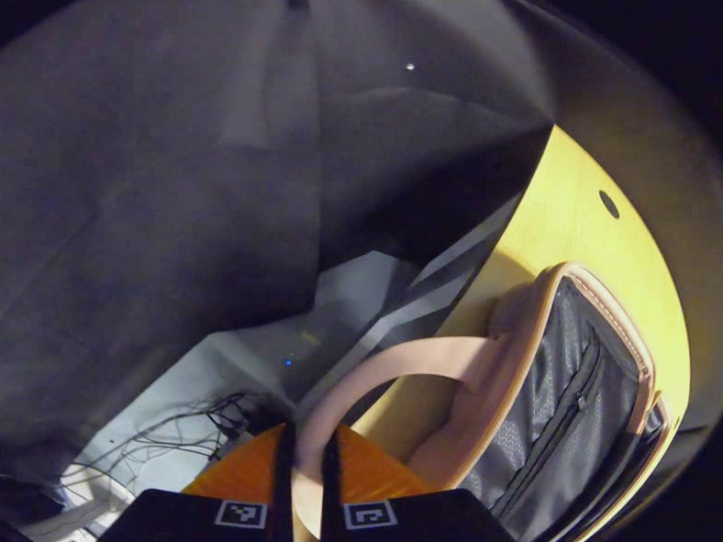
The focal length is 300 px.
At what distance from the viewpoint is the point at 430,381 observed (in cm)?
17.8

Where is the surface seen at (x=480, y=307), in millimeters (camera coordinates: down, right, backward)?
(30, 94, -214)

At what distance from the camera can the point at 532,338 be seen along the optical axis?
13.1cm

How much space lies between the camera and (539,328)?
0.13 meters

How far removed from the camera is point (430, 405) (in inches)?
6.85

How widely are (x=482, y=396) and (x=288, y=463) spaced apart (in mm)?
105

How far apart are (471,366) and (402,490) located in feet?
0.27

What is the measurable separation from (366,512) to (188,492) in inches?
2.33

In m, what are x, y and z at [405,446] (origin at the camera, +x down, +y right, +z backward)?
(0.131, 0.036, -0.164)

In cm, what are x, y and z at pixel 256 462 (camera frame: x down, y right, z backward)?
(8.7, -3.9, -8.8)

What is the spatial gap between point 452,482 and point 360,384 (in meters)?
0.08

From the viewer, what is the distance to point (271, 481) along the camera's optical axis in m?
0.08

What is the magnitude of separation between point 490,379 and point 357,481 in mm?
92

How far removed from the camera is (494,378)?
0.445 ft

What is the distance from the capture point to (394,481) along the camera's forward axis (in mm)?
81

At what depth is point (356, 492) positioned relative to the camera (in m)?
0.07

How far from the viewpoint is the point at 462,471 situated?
0.10 metres

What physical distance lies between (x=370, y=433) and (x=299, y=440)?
6.7 centimetres
